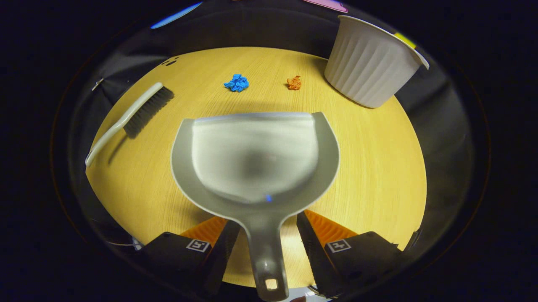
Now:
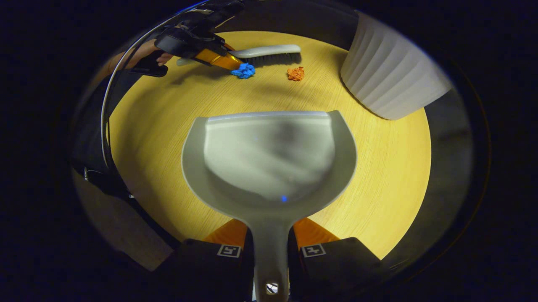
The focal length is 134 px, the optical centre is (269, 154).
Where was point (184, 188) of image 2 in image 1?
hidden
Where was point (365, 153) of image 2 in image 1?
[374, 139]
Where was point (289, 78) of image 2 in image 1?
[290, 87]
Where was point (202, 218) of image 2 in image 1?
hidden
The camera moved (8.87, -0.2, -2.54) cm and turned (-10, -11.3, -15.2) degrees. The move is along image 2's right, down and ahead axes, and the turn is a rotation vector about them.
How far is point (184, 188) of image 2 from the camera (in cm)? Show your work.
Same point in image 1: hidden, so can't triangulate
Depth: about 18.7 cm
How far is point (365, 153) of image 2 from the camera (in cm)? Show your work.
Same point in image 1: (374, 139)
Lens distortion: too large to triangulate
Depth: about 18.4 cm
